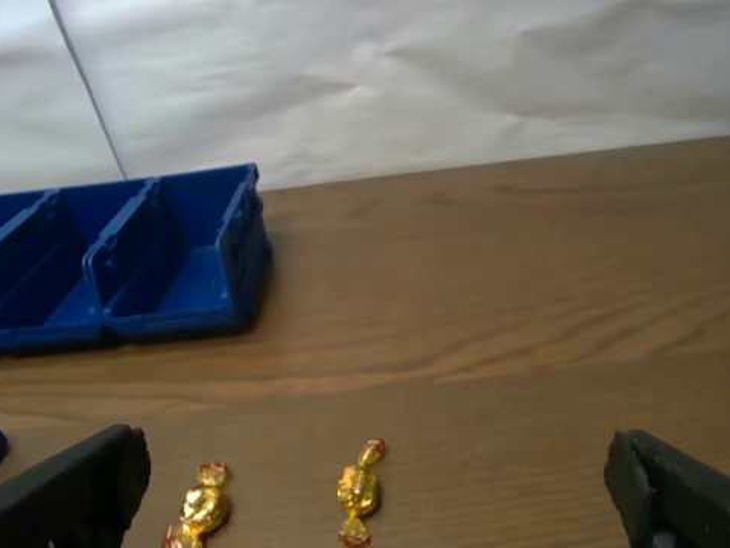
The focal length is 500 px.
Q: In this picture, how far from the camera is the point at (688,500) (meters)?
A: 0.073 m
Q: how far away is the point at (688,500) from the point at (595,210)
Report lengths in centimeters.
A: 45.2 cm
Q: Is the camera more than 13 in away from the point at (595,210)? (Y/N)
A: Y
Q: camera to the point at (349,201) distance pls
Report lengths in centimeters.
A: 55.9 cm
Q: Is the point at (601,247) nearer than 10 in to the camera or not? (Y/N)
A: N
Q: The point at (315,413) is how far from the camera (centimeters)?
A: 31.5 cm
